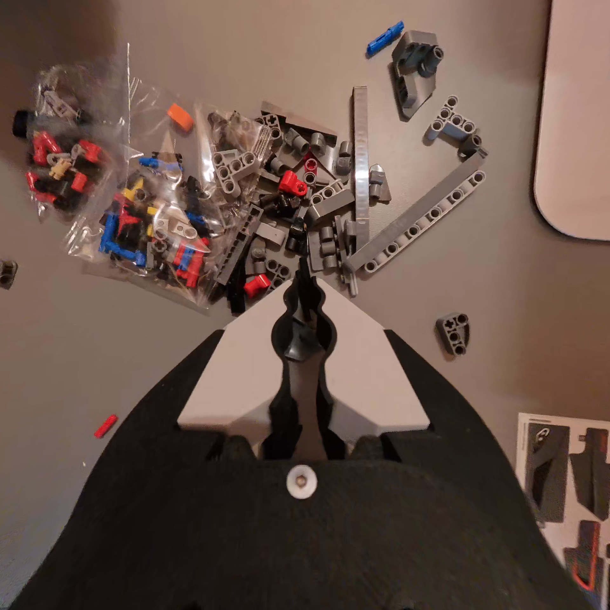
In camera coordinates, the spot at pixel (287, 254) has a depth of 15.8 centimetres.
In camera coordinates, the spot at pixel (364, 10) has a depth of 15.8 centimetres.
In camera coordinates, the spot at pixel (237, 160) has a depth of 13.9 centimetres.
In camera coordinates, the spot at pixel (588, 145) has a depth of 14.9 centimetres.
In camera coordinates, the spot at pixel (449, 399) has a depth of 7.0 centimetres.
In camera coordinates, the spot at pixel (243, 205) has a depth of 14.9 centimetres.
